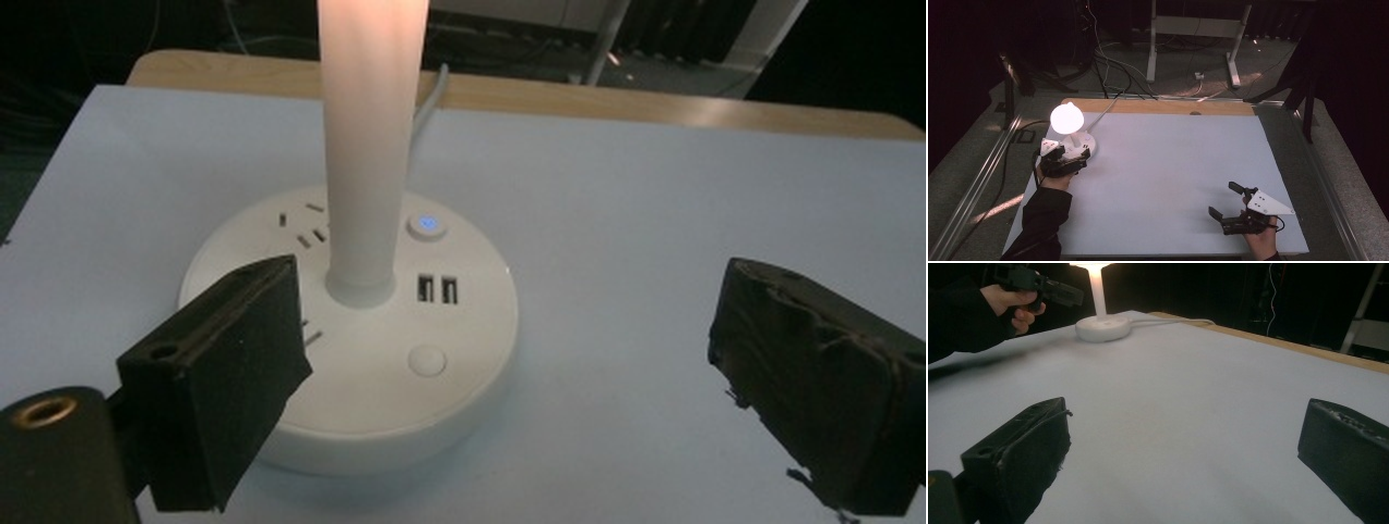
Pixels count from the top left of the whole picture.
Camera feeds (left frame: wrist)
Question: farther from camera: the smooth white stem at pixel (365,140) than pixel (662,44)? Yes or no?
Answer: no

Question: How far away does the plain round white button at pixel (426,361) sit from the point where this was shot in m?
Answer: 0.149m

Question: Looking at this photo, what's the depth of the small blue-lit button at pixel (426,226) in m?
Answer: 0.189m

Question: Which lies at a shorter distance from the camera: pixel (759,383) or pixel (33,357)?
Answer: pixel (759,383)

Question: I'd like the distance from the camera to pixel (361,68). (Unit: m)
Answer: 0.102m

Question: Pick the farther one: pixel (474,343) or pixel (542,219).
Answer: pixel (542,219)

